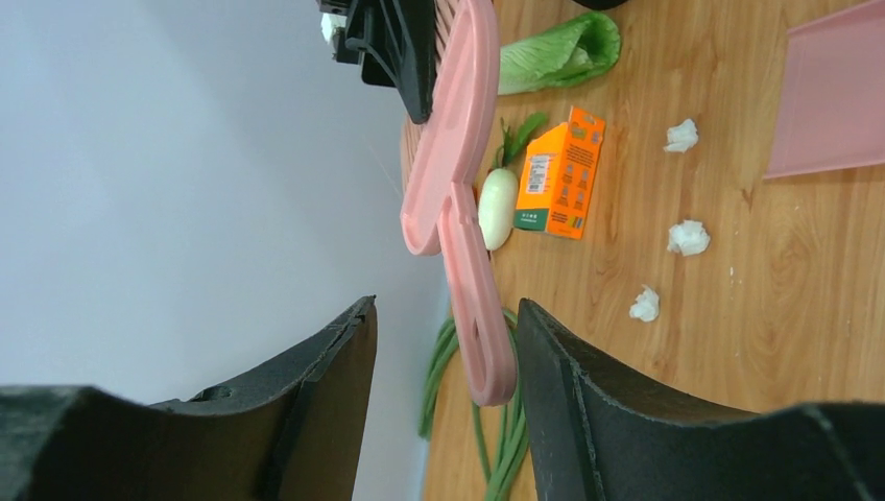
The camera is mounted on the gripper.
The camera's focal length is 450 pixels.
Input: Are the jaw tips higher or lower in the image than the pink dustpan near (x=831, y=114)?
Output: lower
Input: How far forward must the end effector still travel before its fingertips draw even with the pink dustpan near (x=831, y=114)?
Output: 26.5cm
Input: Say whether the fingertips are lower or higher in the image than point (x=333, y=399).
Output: higher
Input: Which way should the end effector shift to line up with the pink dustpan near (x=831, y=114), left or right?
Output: right
